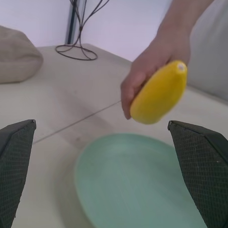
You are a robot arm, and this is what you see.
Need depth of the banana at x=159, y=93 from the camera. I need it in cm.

20.9 centimetres from the camera.

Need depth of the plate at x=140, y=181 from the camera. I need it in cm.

26.4 centimetres from the camera.

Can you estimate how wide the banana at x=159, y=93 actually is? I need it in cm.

Probably around 3.9 centimetres.

